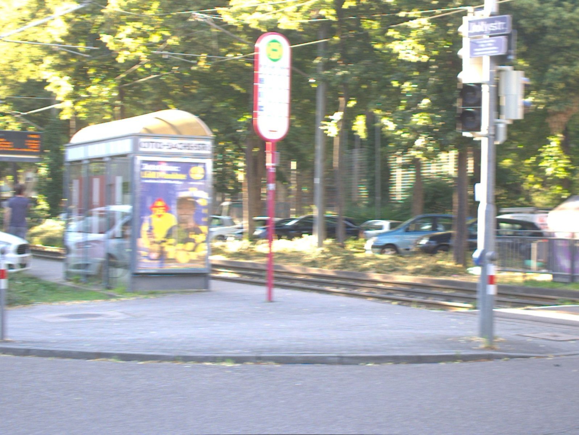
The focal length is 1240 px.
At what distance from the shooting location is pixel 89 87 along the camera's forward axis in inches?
1887

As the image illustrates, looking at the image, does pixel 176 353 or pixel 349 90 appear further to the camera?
pixel 349 90

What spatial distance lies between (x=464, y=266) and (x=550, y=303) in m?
8.25

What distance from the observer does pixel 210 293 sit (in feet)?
66.1

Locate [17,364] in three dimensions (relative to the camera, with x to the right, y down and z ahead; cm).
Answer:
(-256, 137, 1171)

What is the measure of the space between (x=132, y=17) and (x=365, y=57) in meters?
7.20

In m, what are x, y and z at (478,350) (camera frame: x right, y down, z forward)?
(1.93, 1.35, 12.71)

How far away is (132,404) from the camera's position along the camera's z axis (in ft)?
30.7

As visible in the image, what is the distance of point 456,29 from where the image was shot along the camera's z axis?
2771cm

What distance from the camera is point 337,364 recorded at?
38.9 feet

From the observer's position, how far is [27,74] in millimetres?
54783

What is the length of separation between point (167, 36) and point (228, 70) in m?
2.58

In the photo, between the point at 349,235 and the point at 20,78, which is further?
the point at 20,78

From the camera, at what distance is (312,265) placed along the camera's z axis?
3291 centimetres

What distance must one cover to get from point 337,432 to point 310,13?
25.8m

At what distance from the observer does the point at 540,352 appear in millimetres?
12995

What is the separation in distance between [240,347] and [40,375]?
2.43 m

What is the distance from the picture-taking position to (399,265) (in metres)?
30.0

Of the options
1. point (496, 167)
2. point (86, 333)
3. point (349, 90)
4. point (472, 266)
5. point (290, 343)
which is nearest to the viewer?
point (290, 343)

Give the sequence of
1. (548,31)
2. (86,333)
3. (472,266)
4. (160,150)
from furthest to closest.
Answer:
1. (472,266)
2. (548,31)
3. (160,150)
4. (86,333)

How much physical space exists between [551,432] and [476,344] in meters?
5.08

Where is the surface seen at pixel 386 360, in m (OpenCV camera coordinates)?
(0.93, 1.36, 11.94)
